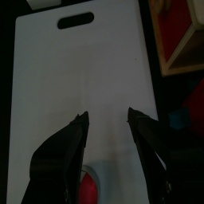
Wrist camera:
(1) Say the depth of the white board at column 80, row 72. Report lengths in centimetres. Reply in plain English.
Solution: It's about 23.7 cm away.
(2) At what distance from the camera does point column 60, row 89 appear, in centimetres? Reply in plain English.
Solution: Maybe 23.4 cm.
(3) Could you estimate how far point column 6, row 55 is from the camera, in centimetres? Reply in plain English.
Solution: 26.3 cm from the camera.
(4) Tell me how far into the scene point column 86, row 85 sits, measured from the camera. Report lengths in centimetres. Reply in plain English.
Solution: About 23.0 cm.
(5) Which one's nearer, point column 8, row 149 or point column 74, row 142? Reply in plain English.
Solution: Going with point column 74, row 142.
